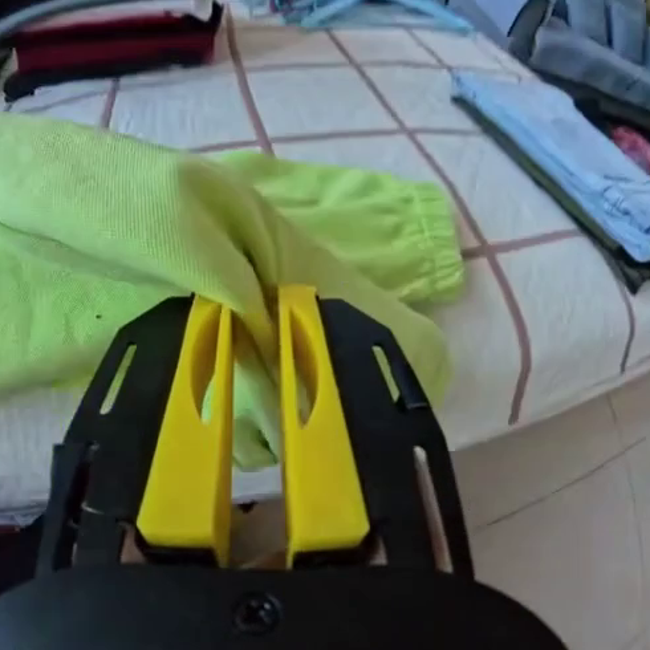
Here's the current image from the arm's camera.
Operator: Are the camera and pixel (494,402) more than 700 millimetres apart? Write 1 for yes and 0 for no.
Robot: 0
Operator: In this picture, how far from the camera is pixel (191,64), in mm?
Robot: The z-distance from the camera to pixel (191,64) is 390 millimetres.
Operator: Quick one: how much further out is pixel (362,216) than pixel (350,455), in mm?
Robot: The range offset of pixel (362,216) beyond pixel (350,455) is 198 millimetres.
Operator: Report the depth value at pixel (360,482). (Unit: mm)
Robot: The range from the camera to pixel (360,482) is 69 millimetres.
Operator: farther from camera: pixel (323,549) or pixel (358,167)?
Robot: Between pixel (323,549) and pixel (358,167), the object deeper in the scene is pixel (358,167).
